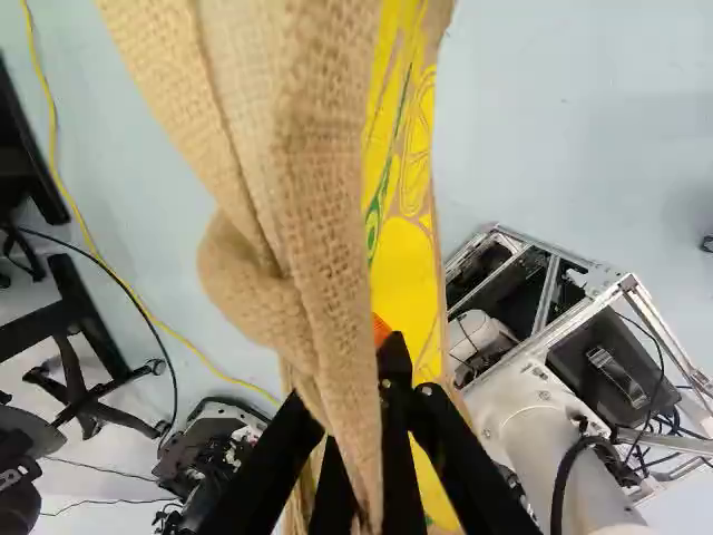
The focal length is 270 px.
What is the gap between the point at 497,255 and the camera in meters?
0.815

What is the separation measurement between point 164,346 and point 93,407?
36.7cm

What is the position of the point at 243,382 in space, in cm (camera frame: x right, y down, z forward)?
(-53.9, 45.8, 116.5)

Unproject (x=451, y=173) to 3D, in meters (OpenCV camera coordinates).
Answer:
(0.271, -0.333, 0.846)

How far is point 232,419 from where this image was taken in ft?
3.597

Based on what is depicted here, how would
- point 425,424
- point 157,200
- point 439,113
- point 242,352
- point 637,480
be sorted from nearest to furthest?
point 425,424
point 637,480
point 439,113
point 157,200
point 242,352

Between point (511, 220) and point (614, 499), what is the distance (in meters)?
0.770

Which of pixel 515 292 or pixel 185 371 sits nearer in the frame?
pixel 515 292

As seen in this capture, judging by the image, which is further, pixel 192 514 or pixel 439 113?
pixel 192 514

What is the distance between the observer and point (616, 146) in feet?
2.641

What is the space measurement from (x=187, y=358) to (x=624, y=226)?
173.0 cm

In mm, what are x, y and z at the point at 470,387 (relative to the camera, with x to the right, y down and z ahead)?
(180, 189, 460)

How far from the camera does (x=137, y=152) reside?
2.760ft

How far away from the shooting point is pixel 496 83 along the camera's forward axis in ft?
2.477

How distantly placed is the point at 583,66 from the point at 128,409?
7.212 ft

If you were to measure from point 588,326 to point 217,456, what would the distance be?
1335 millimetres

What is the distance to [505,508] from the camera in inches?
3.15

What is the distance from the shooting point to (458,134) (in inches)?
31.71

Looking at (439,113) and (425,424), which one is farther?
(439,113)

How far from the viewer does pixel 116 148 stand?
83.8 cm

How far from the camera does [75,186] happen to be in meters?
0.882

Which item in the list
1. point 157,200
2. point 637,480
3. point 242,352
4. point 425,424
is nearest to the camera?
point 425,424

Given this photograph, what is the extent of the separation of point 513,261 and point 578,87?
59.6cm
